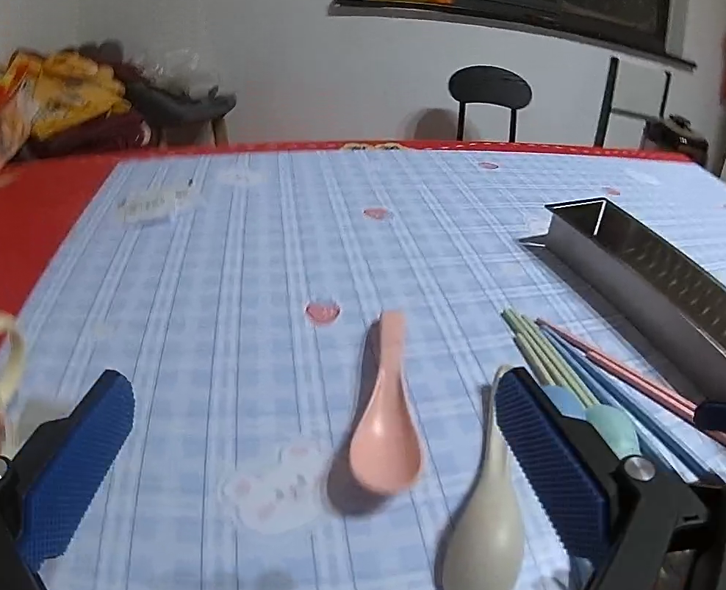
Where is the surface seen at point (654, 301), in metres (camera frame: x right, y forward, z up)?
(0.227, 0.300, -0.011)

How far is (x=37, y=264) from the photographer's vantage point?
0.330 metres

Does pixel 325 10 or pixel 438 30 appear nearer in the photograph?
pixel 325 10

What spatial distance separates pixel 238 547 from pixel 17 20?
3.404 feet

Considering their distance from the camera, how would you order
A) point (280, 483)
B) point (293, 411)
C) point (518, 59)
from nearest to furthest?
point (280, 483), point (293, 411), point (518, 59)

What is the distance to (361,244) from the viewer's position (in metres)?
0.396

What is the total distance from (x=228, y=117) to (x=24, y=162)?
732 millimetres

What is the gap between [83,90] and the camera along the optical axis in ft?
2.235

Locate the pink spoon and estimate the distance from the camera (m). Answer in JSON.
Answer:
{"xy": [383, 425], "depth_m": 0.232}

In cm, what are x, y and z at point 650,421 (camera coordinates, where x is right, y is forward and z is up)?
(18.9, 24.5, -8.6)

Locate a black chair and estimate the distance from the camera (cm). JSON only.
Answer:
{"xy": [489, 95], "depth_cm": 114.3}

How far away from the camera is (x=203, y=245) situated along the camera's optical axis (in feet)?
1.241

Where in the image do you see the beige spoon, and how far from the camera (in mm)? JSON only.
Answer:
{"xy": [486, 528], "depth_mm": 188}

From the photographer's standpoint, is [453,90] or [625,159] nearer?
[625,159]

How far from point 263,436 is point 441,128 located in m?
1.320

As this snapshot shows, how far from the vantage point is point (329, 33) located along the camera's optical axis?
1.114 metres

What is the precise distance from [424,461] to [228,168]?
1.374ft

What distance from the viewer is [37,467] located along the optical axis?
0.204 feet

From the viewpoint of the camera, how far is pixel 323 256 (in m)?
0.377

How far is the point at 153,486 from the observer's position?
0.199 m
